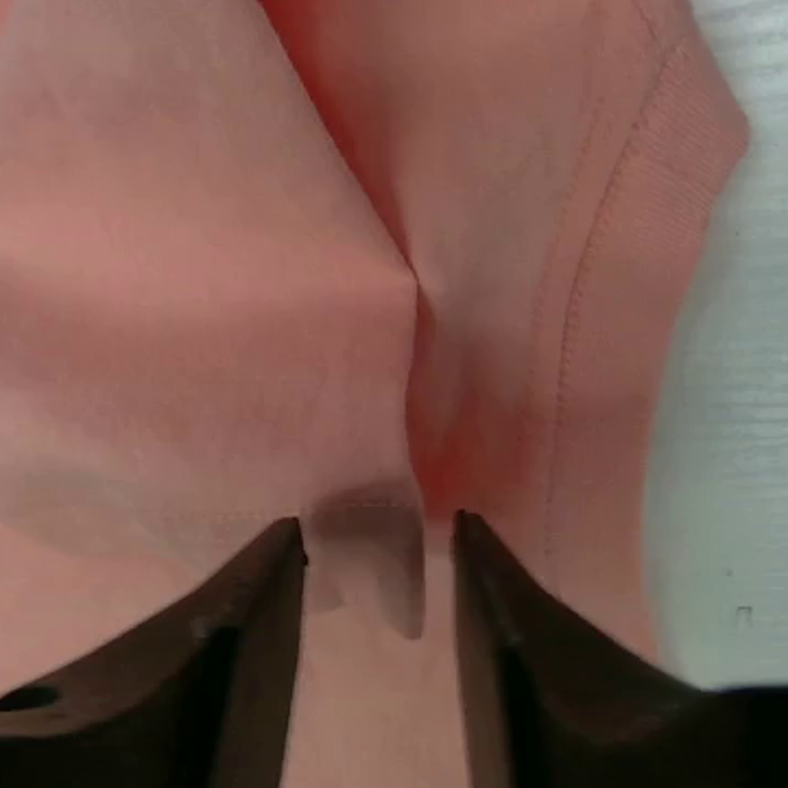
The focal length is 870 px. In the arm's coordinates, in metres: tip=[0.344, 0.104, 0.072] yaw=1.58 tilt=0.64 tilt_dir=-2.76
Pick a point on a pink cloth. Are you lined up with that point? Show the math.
Pink cloth: pixel (149, 223)
Spot straight below the gripper: (417, 484)
Offset right in the image: about -0.054 m
Offset up in the image: about 0.051 m
Image right, in the arm's axes = (cos(yaw), sin(yaw)) = (cos(1.58), sin(1.58)) = (-0.009, 1.000)
Image up, in the arm's axes = (-sin(yaw), cos(yaw)) = (-1.000, -0.009)
Move = offset right * image right + offset up * image up = -0.054 * (-0.009, 1.000) + 0.051 * (-1.000, -0.009) = (-0.051, -0.054) m
Goal = tip + move = (0.344, 0.104) + (-0.051, -0.054) = (0.293, 0.050) m
Length of the move = sqrt((-0.051)^2 + (-0.054)^2) = 0.074 m
Lined up (within 0.02 m)? 0.074 >= 0.02, so no
